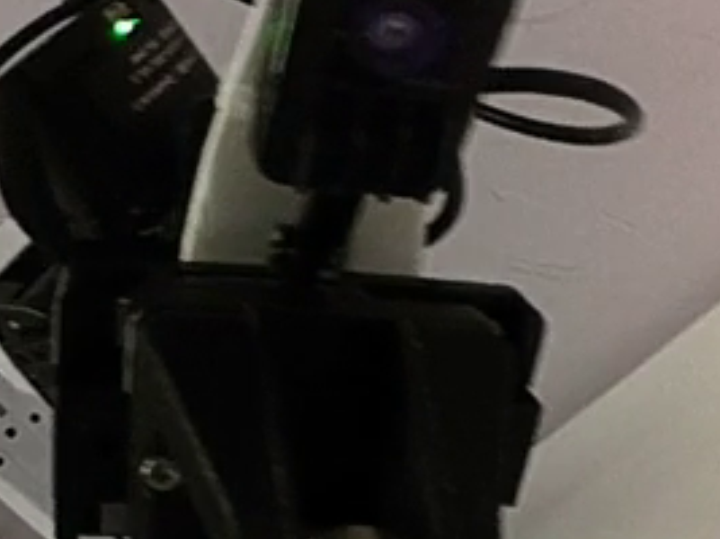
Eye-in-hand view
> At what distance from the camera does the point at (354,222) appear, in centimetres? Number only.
19.1
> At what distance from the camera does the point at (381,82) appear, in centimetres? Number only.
15.0
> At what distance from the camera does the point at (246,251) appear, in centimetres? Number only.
19.5
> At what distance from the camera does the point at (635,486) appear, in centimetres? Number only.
61.0
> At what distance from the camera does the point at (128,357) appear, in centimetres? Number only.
16.2
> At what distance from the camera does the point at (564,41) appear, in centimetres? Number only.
67.7
